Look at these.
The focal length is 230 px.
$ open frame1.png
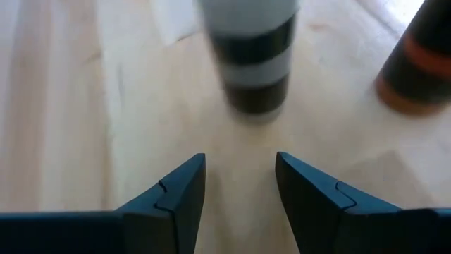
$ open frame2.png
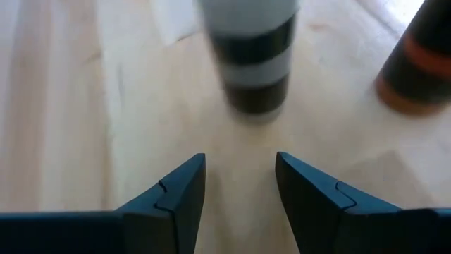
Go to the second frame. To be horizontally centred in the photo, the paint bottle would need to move left.
